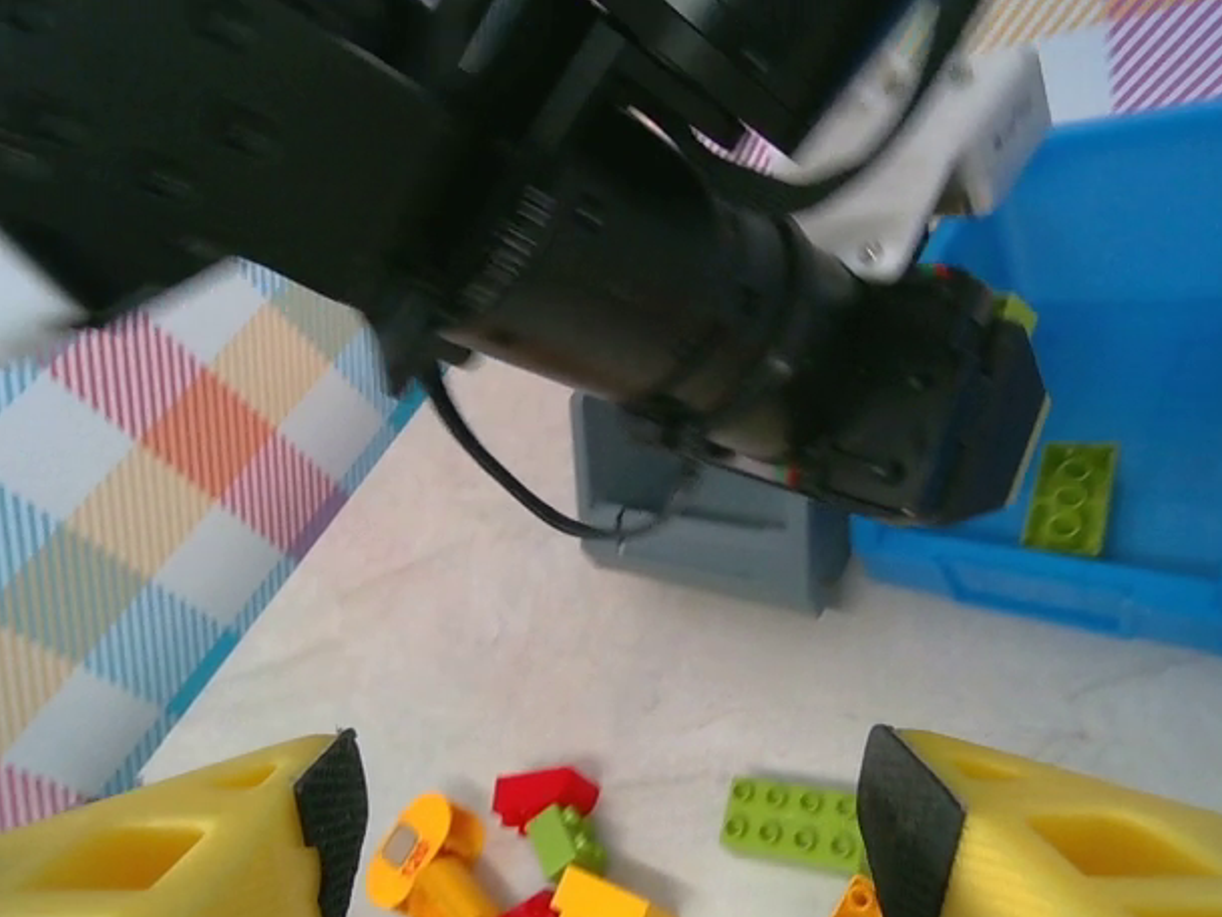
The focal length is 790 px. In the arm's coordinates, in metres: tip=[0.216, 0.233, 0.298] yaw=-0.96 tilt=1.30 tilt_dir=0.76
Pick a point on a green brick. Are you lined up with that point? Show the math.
Green brick: pixel (774, 823)
Spot straight below the gripper: below the picture
Error right in the picture ≈ -0.059 m
Error up in the picture ≈ 0.101 m
Picture right, in the arm's axes = (cos(yaw), sin(yaw)) = (cos(-0.96), sin(-0.96)) = (0.574, -0.819)
Picture up, in the arm's axes = (-sin(yaw), cos(yaw)) = (0.819, 0.574)
Move = error right · picture right + error up · picture up = -0.059 · (0.574, -0.819) + 0.101 · (0.819, 0.574) = (0.049, 0.106) m
New position = tip + move = (0.216, 0.233) + (0.049, 0.106) = (0.265, 0.339) m
Distance to move = √(0.049² + 0.106²) = 0.117 m
Lined up (within 0.02 m)? 0.117 ≥ 0.02, so no
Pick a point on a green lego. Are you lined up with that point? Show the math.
Green lego: pixel (1070, 511)
Spot straight below the gripper: below the picture
Error right in the picture ≈ 0.106 m
Error up in the picture ≈ 0.208 m
Picture right, in the arm's axes = (cos(yaw), sin(yaw)) = (cos(-0.96), sin(-0.96)) = (0.574, -0.819)
Picture up, in the arm's axes = (-sin(yaw), cos(yaw)) = (0.819, 0.574)
Move = error right · picture right + error up · picture up = 0.106 · (0.574, -0.819) + 0.208 · (0.819, 0.574) = (0.231, 0.033) m
New position = tip + move = (0.216, 0.233) + (0.231, 0.033) = (0.447, 0.266) m
Distance to move = √(0.231² + 0.033²) = 0.233 m
Lined up (within 0.02 m)? 0.233 ≥ 0.02, so no
